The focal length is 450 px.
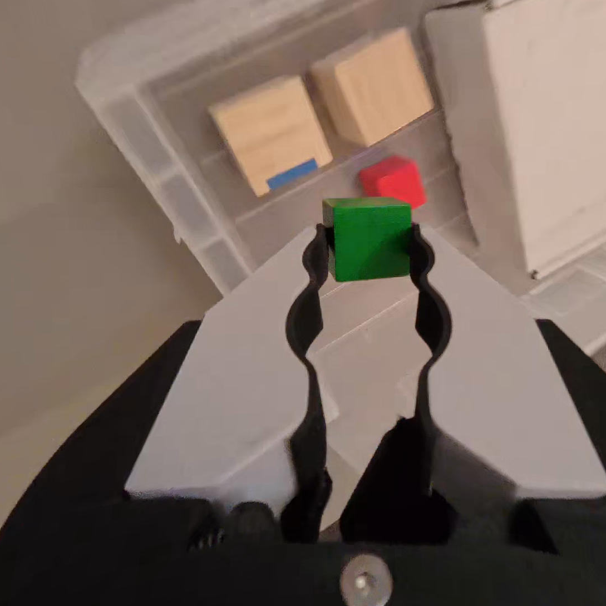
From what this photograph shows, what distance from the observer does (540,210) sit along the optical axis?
0.23 meters

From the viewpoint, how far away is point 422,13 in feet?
0.73

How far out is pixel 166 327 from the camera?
0.879ft

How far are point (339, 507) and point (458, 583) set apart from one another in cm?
35.2

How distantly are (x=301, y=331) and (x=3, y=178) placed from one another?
185 mm

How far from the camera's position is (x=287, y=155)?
7.89 inches

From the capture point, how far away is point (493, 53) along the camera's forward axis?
0.618ft

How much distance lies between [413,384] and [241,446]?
0.29 meters

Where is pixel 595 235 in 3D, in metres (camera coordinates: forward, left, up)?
(0.252, -0.184, 0.042)

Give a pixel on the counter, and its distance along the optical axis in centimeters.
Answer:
[11,143], 21.2 centimeters

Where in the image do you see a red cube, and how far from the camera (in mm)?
(394, 180), 232 mm

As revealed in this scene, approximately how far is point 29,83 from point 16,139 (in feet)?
0.08

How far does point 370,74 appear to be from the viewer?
19.3cm

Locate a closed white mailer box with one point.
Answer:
[572, 103]

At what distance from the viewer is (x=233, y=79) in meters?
0.22

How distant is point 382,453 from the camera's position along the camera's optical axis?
0.10m

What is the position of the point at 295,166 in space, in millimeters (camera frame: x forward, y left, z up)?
(203, 1, 63)
